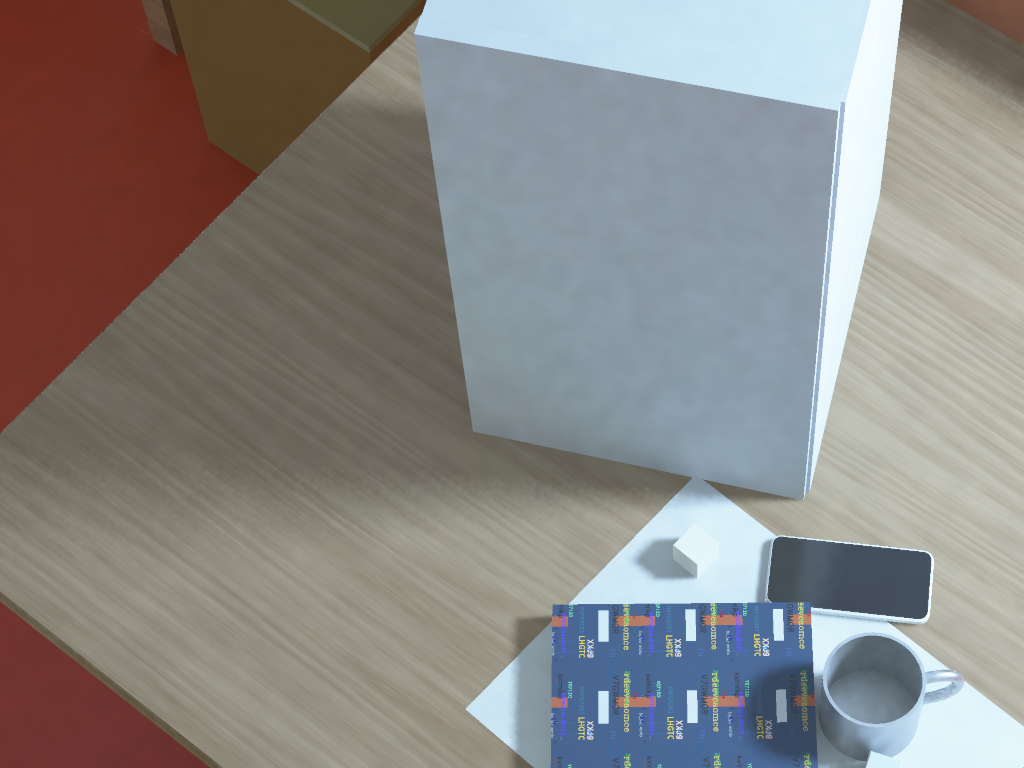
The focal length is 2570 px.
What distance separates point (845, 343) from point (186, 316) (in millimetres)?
632

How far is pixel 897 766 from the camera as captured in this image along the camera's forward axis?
217.8 centimetres

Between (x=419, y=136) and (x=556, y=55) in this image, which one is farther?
(x=419, y=136)

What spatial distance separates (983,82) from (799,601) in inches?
23.85

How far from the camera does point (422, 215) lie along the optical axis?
2.519 m

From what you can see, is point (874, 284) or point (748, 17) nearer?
point (748, 17)

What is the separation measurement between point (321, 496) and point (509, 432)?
18.4cm

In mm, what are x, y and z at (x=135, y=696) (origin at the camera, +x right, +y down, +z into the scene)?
(-335, 278, 2283)

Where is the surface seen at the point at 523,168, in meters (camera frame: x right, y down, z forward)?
(0.009, -0.167, 1.986)

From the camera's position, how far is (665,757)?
2199 millimetres

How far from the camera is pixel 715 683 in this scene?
7.315ft

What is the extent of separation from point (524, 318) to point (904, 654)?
43.3 cm

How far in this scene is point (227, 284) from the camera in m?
2.493

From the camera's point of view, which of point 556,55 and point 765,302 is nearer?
point 556,55

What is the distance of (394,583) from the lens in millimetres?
2323

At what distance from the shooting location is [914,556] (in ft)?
7.536

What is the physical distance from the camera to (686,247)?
79.64 inches
